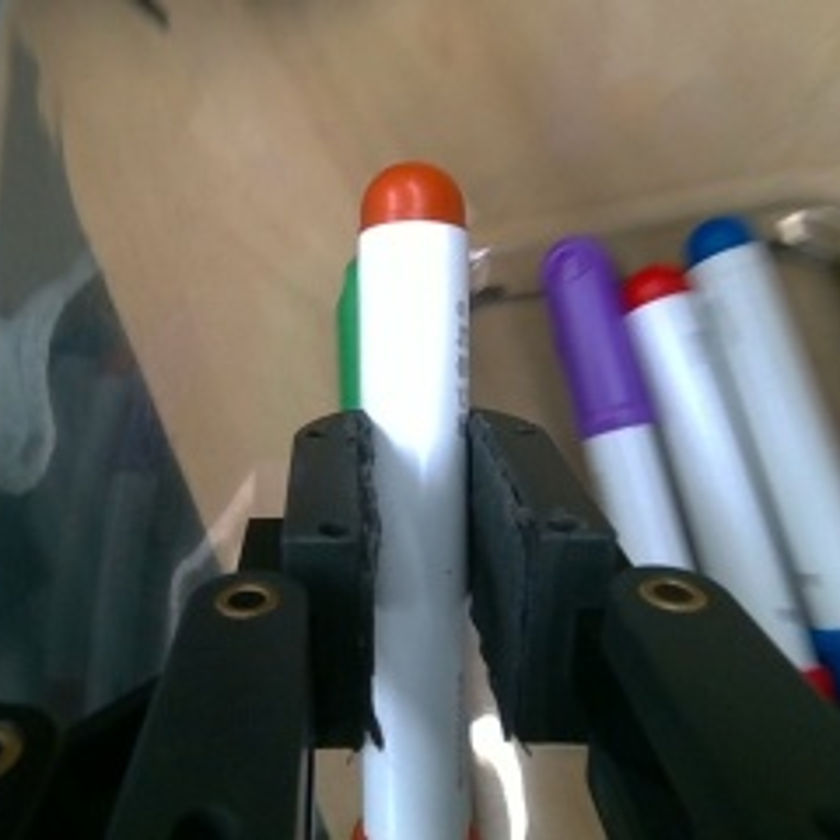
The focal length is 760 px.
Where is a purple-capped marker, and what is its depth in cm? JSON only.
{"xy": [607, 400], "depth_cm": 16.7}
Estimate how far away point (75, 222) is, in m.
0.25
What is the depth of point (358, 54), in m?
0.23
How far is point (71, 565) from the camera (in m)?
0.23
